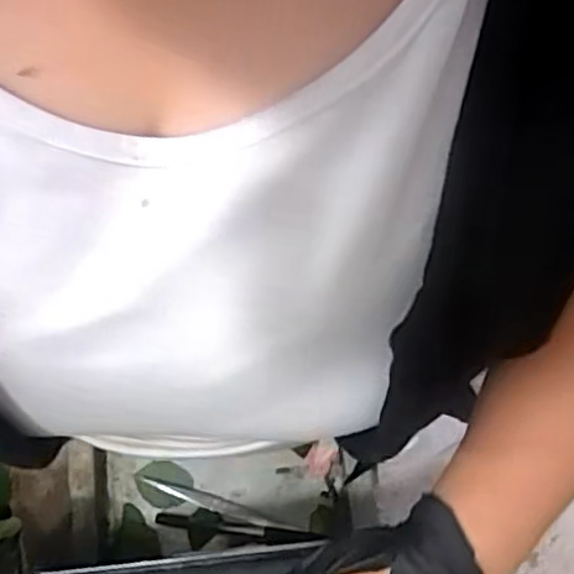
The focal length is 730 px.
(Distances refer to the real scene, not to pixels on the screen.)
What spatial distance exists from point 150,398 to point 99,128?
0.288ft

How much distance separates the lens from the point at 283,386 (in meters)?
0.234

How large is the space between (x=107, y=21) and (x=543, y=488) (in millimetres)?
258

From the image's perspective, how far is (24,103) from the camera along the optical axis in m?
0.203

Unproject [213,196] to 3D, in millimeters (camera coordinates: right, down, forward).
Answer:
(-21, -25, 209)

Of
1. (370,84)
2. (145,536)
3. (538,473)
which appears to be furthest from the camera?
(145,536)

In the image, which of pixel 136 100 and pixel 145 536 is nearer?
pixel 136 100

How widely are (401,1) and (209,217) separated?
7.4 cm

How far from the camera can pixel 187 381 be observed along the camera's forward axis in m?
0.233

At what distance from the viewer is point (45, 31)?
0.200m

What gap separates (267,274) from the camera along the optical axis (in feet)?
0.691

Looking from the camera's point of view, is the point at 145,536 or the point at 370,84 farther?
the point at 145,536

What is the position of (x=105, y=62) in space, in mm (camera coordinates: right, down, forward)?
(-49, -60, 206)

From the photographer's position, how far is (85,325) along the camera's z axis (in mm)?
219

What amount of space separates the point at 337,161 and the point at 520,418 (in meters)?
0.181

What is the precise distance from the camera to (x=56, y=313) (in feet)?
0.709

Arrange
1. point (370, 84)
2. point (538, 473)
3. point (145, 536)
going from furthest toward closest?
1. point (145, 536)
2. point (538, 473)
3. point (370, 84)

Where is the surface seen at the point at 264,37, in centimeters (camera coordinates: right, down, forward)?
(-0.6, -6.5, 20.4)

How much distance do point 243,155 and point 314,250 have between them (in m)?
0.033

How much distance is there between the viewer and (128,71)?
8.17 inches

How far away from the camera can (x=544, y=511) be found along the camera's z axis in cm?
32.2

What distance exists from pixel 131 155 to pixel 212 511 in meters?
0.383

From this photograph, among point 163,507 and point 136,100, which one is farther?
point 163,507
